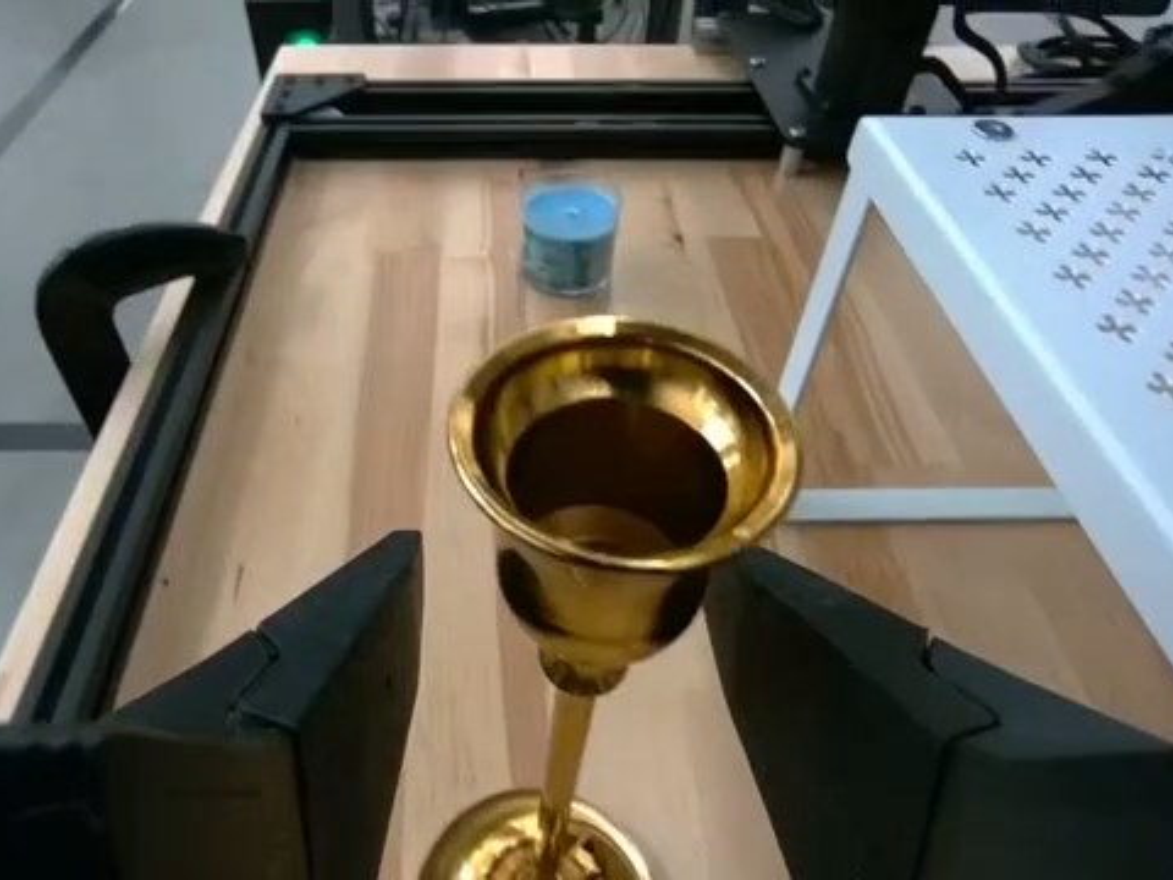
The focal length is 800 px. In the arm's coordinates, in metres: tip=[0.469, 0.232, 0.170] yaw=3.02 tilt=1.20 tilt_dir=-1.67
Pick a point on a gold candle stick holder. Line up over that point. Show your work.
Gold candle stick holder: pixel (624, 492)
Spot straight below the gripper: (575, 584)
Gap right in the picture ~ 0.006 m
Gap up in the picture ~ -0.001 m
Picture right, in the arm's axes = (cos(yaw), sin(yaw)) = (cos(3.02), sin(3.02)) = (-0.993, 0.121)
Picture up, in the arm's axes = (-sin(yaw), cos(yaw)) = (-0.121, -0.993)
Move = gap right * picture right + gap up * picture up = 0.006 * (-0.993, 0.121) + (-0.001) * (-0.121, -0.993) = (-0.006, 0.002) m
Target = tip + move = (0.469, 0.232) + (-0.006, 0.002) = (0.463, 0.234) m
Length of the move = sqrt((-0.006)**2 + 0.002**2) = 0.006 m
Lined up to begin with (within 0.02 m)? 0.006 < 0.02, so yes
